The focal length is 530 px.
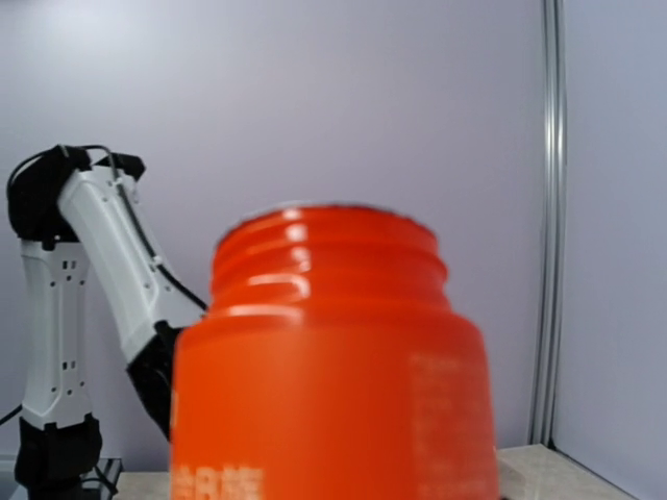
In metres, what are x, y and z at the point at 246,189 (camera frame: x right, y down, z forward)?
(-0.124, -0.093, 0.802)

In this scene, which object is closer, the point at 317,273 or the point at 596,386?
the point at 317,273

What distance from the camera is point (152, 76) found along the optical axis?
0.766 meters

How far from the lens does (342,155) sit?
2.737 feet

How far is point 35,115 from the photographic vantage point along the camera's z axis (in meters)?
0.734

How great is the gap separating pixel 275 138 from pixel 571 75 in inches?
21.40

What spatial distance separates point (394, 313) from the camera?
67 millimetres

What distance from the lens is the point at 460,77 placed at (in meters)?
0.879

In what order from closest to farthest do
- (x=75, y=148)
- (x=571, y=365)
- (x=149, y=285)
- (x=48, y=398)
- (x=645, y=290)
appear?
(x=149, y=285) < (x=75, y=148) < (x=48, y=398) < (x=645, y=290) < (x=571, y=365)

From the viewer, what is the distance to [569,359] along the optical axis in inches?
35.03

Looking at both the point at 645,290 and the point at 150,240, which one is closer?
the point at 150,240

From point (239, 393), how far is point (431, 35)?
0.906 metres

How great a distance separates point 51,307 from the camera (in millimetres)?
491

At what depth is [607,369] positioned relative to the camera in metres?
0.791

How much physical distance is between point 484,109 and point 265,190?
408 millimetres

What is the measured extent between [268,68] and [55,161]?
0.441 m

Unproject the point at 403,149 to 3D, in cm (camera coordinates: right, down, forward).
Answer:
(12.4, -16.5, 85.9)

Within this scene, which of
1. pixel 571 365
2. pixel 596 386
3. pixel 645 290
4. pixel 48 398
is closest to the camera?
pixel 48 398

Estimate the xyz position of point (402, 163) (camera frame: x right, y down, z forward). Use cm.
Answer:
(12.2, -14.3, 86.0)

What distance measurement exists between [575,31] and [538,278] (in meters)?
0.454

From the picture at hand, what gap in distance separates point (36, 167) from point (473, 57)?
2.384 feet

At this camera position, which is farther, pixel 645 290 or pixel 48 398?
pixel 645 290

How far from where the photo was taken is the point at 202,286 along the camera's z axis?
79.0cm
